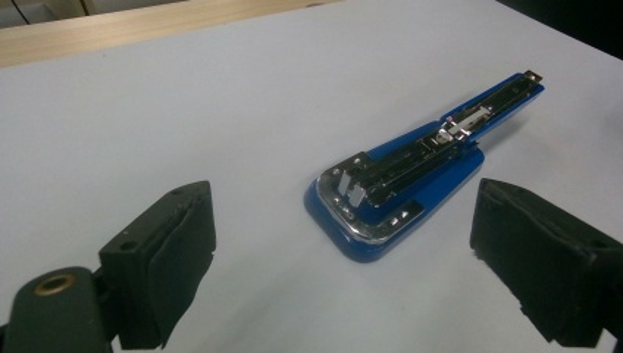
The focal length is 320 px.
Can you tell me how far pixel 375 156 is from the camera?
20.9 centimetres

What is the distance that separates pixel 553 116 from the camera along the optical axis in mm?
294

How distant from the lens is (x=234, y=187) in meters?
0.19

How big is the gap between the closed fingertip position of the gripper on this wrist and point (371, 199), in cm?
5.7

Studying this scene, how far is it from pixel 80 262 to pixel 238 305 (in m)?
0.08

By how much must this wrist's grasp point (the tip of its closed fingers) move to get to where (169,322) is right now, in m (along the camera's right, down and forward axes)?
(-0.042, 0.025, -0.042)

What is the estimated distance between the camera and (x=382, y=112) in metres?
0.26

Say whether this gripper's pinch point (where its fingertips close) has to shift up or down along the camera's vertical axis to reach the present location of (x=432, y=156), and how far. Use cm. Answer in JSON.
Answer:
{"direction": "up", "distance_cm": 2.0}

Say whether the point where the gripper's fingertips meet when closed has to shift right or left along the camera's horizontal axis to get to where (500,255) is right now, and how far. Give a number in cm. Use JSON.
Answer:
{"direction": "right", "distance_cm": 3.9}

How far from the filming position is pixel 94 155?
0.19m

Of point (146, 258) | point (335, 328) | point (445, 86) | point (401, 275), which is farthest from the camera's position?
point (445, 86)

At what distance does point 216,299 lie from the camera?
151mm

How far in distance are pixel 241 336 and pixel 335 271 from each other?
0.182 ft

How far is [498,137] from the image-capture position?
0.26m

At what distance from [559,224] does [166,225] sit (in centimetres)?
8.6

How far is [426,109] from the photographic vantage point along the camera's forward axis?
0.27 m

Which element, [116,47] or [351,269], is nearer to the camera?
[351,269]

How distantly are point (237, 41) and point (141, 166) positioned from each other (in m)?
0.16

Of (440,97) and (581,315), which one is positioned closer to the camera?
(581,315)

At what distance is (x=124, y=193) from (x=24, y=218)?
1.80 inches

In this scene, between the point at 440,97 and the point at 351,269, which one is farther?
the point at 440,97

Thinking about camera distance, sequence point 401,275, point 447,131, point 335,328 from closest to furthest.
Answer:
point 335,328
point 401,275
point 447,131

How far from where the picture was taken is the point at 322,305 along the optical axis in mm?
156

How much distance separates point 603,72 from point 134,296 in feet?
1.65

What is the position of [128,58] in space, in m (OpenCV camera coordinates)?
(-0.146, -0.094, 0.252)

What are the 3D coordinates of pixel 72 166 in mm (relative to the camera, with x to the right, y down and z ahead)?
(-138, -6, 183)

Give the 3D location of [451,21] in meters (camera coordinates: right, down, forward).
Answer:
(0.175, -0.194, 0.395)
